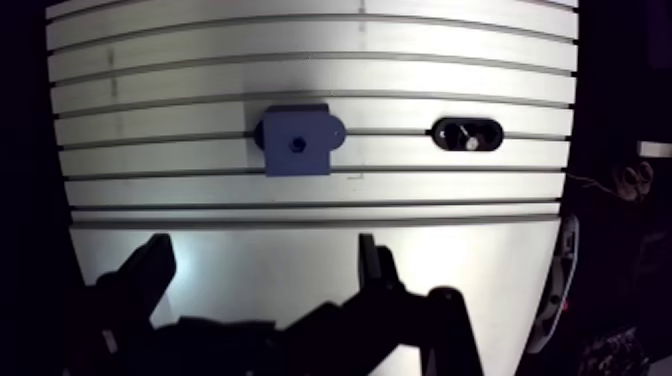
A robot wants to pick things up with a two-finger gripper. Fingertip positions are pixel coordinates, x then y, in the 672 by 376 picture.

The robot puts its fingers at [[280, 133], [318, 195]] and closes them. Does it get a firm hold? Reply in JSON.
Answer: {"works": false, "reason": "finger_hits_object"}

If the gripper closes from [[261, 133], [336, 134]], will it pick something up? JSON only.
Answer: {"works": true}

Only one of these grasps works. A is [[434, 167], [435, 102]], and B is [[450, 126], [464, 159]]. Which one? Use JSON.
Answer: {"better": "B", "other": "slips"}

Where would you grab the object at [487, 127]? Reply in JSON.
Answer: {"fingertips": [[462, 164], [475, 110]]}

